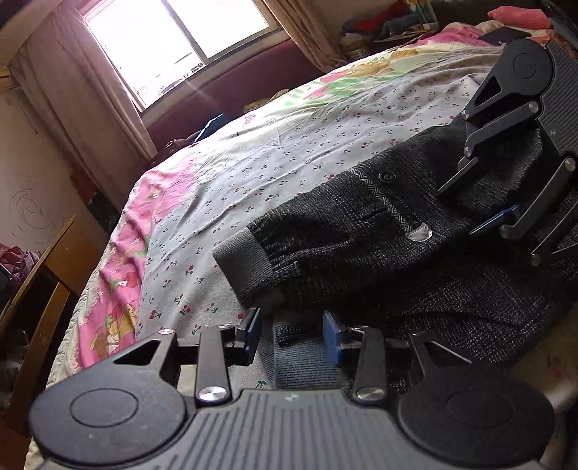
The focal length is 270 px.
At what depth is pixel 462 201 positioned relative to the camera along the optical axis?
0.17 m

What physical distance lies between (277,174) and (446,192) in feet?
0.84

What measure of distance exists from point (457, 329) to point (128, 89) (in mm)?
2540

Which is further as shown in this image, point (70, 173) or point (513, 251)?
point (70, 173)

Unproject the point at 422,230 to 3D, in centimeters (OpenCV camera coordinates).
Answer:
(9.0, -1.5, 16.9)

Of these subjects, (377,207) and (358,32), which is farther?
(358,32)

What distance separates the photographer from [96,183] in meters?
1.69

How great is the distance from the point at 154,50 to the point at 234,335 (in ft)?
8.24

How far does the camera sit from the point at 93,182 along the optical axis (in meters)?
1.70

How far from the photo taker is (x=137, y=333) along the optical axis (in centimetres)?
26.4

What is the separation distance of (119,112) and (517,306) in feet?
7.37

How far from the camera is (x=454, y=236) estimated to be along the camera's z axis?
0.506 feet

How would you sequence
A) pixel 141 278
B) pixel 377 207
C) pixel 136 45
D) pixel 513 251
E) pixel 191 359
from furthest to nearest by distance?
pixel 136 45 > pixel 141 278 > pixel 377 207 > pixel 513 251 > pixel 191 359

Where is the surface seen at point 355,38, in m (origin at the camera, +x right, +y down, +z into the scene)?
(0.495, -1.623, 1.533)

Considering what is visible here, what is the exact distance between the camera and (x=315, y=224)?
0.20m

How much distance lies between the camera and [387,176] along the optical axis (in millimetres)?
209

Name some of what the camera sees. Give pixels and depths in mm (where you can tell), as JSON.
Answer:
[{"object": "cherry-print sheet", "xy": [289, 152], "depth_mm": 437}, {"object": "window", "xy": [173, 47]}, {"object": "maroon bench", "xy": [224, 94], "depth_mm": 1747}, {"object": "wooden cabinet", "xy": [47, 275]}, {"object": "ribbed waistband", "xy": [246, 260], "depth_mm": 207}]

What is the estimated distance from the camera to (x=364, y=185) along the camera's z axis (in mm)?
209
